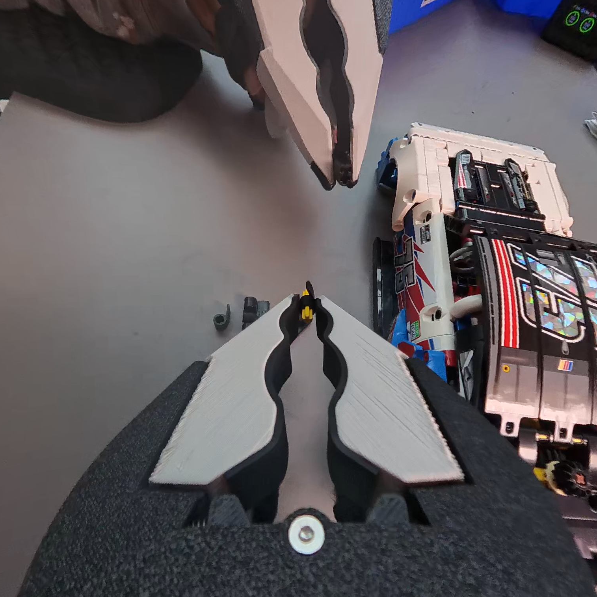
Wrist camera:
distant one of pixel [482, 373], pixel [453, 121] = pixel [453, 121]
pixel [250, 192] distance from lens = 24.3 cm
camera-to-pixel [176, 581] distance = 4.3 cm
